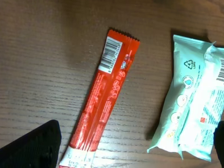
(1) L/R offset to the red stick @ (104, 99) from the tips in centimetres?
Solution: left by 3.1 centimeters
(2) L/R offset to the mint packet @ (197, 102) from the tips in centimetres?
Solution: right by 6.5 centimeters
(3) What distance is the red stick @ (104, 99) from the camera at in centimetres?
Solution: 18.5 centimeters
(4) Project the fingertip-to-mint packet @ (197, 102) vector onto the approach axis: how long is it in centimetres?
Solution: 8.5 centimeters
